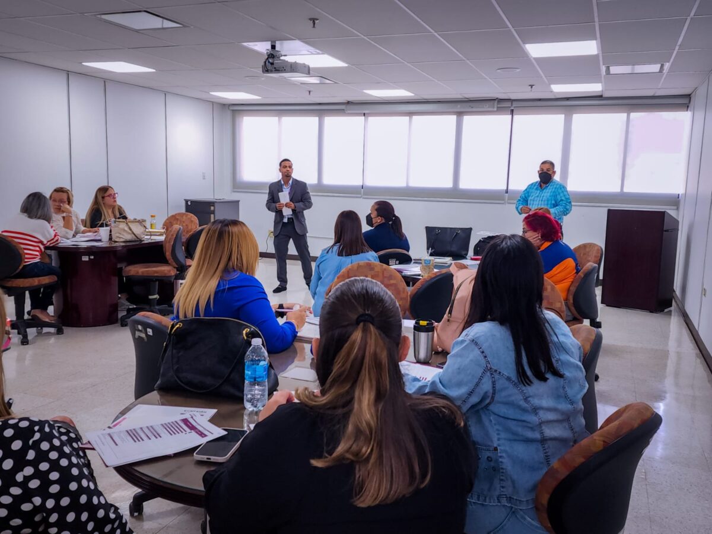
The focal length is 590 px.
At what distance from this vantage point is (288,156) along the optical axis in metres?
11.0

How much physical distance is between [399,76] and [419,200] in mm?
3048

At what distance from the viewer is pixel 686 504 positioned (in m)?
2.85

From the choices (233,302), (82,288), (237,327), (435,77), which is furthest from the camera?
(435,77)

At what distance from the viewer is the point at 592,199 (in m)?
9.03

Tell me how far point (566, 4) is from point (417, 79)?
350 cm

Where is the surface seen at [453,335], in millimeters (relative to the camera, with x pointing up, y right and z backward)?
(-281, 400, -2402)

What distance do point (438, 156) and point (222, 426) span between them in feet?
28.7

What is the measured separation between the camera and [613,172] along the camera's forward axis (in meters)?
8.95

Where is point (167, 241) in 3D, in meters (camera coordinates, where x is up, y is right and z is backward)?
(0.27, -1.94, -6.02)

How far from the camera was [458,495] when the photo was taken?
1171 mm

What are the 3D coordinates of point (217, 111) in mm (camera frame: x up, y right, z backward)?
(2932, -2618, -11070)

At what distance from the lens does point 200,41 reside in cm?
572

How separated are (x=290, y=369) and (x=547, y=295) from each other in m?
1.32

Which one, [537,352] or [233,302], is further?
[233,302]

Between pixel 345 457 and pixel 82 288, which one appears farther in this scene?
pixel 82 288

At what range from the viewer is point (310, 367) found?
2.26 metres

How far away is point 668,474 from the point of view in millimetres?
3133

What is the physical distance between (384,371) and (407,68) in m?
6.13

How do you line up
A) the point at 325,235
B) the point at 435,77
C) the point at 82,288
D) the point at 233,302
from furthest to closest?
the point at 325,235
the point at 435,77
the point at 82,288
the point at 233,302

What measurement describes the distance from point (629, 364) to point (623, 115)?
512 cm

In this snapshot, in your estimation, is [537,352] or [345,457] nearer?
[345,457]

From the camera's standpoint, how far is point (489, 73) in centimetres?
692
